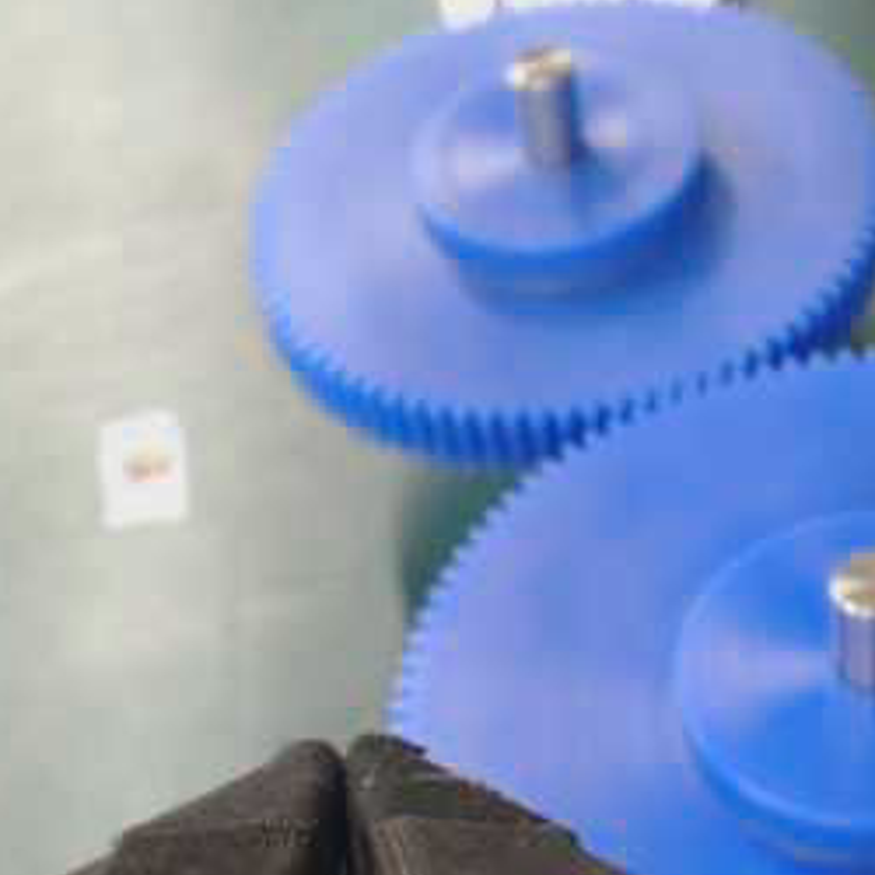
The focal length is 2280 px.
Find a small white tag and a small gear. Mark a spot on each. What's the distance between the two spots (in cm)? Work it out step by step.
Small white tag: at (141, 446), depth ~ 45.9 cm
Small gear: at (554, 218), depth ~ 39.3 cm
Difference in the image plane ~ 8.4 cm
Depth difference = 45.9 - 39.3 = 6.6 cm
Total distance = sqrt(difference in the image plane**2 + depth difference**2) = sqrt(8.4**2 + 6.6**2) = 10.7 cm
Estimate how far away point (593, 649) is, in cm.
34.4
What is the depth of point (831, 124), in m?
0.409
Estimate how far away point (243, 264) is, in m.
0.486
